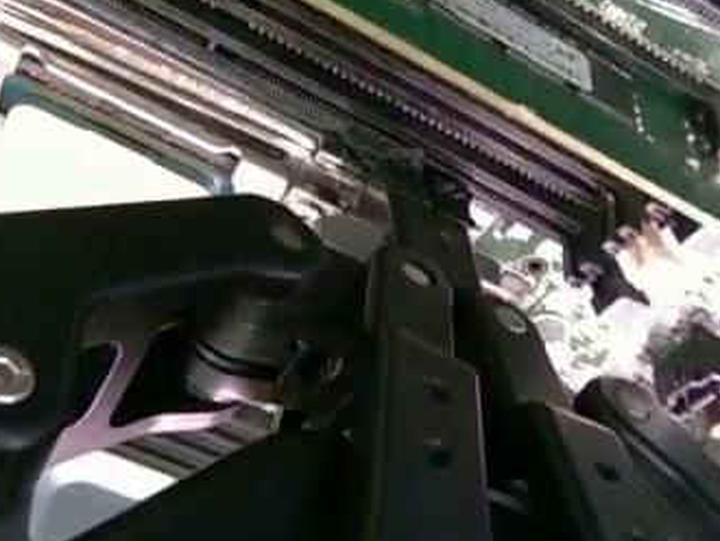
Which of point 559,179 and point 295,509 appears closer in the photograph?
point 295,509

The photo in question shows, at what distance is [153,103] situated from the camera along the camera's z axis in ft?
0.477

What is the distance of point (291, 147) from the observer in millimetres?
150

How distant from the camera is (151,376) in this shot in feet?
0.349

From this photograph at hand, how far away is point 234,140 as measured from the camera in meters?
0.150

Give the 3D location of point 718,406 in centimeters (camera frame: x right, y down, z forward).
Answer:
(7.3, 2.8, 17.6)

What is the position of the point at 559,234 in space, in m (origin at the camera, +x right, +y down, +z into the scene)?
(0.035, -0.006, 0.154)

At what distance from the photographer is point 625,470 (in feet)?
0.302

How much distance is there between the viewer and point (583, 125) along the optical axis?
0.362 feet

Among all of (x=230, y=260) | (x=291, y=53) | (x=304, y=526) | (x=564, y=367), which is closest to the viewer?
(x=304, y=526)

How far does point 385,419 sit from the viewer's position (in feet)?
0.270

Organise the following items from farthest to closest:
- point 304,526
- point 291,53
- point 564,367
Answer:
point 564,367 > point 291,53 > point 304,526

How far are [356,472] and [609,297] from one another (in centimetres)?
8.1

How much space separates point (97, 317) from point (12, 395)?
1.8 cm

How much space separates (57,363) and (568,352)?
0.136 metres

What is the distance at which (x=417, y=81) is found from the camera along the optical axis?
13.8 centimetres

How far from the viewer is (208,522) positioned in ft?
0.234

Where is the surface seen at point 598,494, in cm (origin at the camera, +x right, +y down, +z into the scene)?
(2.4, 2.2, 8.6)

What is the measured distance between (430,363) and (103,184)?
0.282 ft

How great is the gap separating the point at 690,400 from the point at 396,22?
11.0 cm

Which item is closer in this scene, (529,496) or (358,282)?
(529,496)

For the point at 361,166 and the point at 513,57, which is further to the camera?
the point at 361,166
